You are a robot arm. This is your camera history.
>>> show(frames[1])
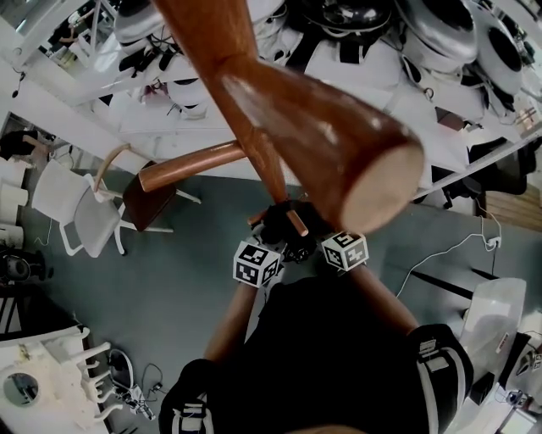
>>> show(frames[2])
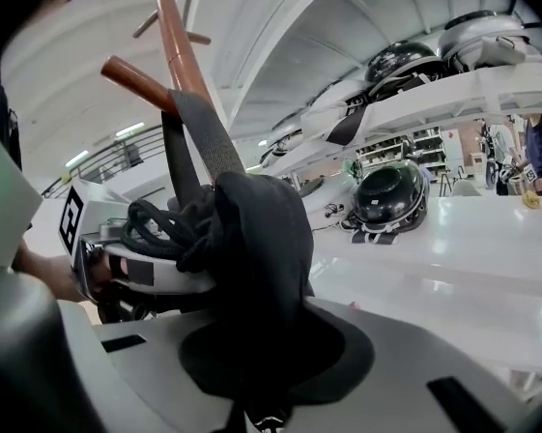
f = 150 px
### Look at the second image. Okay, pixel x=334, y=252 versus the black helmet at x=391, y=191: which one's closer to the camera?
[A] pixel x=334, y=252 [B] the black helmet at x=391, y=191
B

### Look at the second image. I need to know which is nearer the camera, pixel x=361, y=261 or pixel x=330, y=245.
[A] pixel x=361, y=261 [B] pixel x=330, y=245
A

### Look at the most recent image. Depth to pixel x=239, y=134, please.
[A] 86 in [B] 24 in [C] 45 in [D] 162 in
C

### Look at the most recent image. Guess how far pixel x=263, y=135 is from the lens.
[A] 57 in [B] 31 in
A

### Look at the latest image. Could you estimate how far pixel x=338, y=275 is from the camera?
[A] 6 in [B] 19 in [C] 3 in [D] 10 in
B

